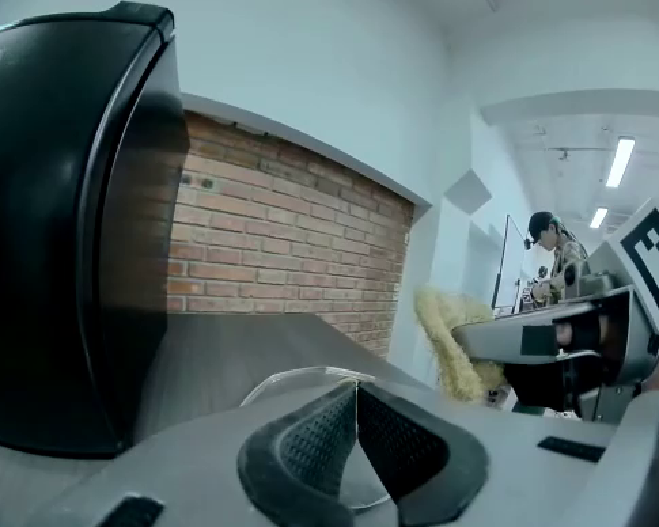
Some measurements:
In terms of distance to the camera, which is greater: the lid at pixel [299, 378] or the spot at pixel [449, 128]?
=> The spot at pixel [449, 128].
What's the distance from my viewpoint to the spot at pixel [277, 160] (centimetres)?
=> 76.2 cm.
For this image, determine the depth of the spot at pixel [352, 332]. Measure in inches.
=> 41.1 in.
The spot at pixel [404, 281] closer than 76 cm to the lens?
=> No.
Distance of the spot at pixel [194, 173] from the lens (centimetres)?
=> 61.8 cm.
